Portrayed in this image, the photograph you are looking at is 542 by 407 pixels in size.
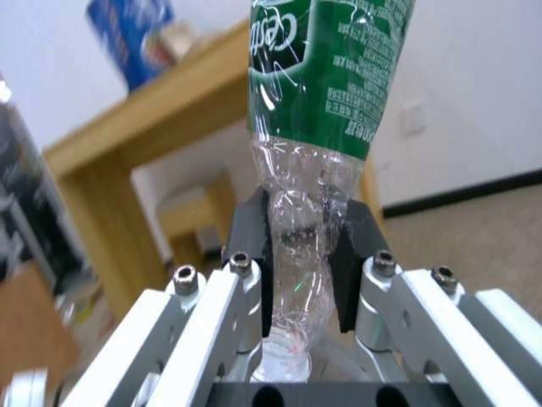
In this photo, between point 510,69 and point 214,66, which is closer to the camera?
point 214,66

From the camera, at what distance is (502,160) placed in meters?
1.134

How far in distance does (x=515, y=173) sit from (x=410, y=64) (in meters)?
0.575

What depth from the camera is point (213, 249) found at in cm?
148.3

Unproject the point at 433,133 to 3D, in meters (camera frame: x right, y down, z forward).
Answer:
(0.692, -0.219, 1.149)

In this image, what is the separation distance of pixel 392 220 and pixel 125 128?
1145 mm

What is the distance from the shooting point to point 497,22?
3.292 feet

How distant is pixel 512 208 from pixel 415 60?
1.813ft

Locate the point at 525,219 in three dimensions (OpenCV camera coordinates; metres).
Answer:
(0.887, 0.045, 0.939)

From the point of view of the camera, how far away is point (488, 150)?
1.132 metres

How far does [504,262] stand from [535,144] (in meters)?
0.528

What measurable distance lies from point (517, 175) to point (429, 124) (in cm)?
40.1

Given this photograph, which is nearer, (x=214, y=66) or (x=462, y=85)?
(x=214, y=66)

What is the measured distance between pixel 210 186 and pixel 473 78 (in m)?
1.179

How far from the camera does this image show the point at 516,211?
983 millimetres

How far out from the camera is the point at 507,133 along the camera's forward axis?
110.2 centimetres

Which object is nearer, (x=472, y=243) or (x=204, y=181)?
(x=472, y=243)

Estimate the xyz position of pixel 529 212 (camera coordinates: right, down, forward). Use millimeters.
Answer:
(916, 27, 955)

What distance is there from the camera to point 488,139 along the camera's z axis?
1.120m

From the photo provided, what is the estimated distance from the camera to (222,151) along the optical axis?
51.98 inches

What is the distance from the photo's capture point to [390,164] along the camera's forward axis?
1.215 metres
